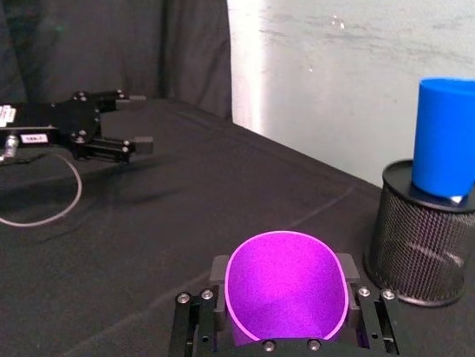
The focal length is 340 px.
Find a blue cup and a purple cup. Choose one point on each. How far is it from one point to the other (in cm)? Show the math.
Blue cup: at (461, 113), depth ≈ 23.0 cm
Purple cup: at (286, 287), depth ≈ 16.7 cm
Difference across the image ≈ 15.5 cm
Depth difference = 23.0 − 16.7 = 6.3 cm
Straight-line distance = √(difference across the image² + depth difference²) = √(15.5² + 6.3²) = 16.7 cm
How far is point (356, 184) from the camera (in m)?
0.48
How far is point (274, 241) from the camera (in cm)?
16.1
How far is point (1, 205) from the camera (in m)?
0.41
